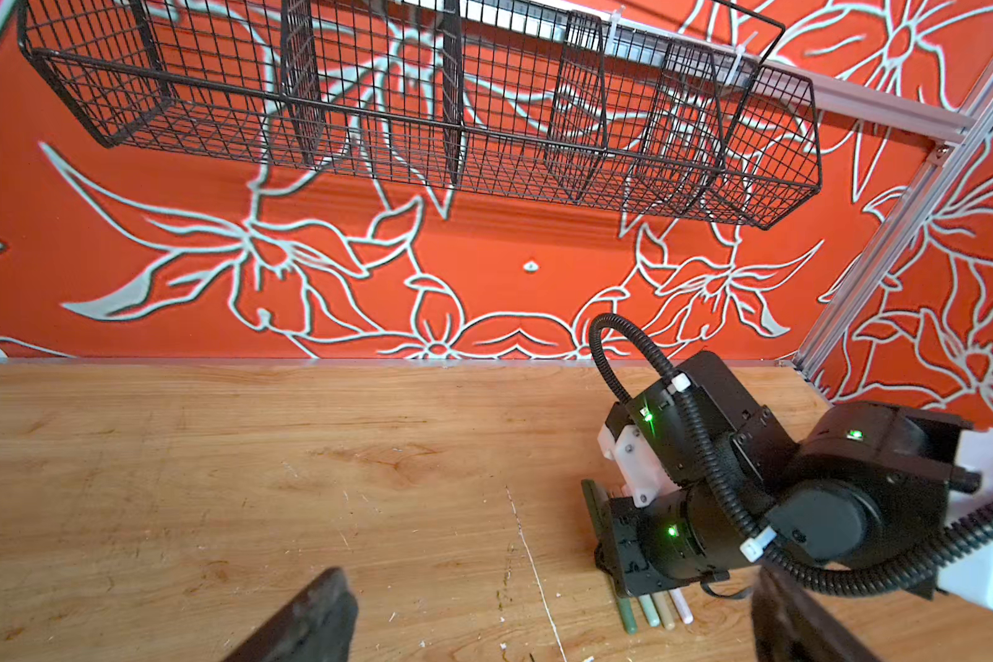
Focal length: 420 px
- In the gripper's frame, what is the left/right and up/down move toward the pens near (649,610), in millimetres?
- It's 97 mm right and 280 mm down.
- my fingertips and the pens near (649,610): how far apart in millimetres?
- I estimate 345 mm.
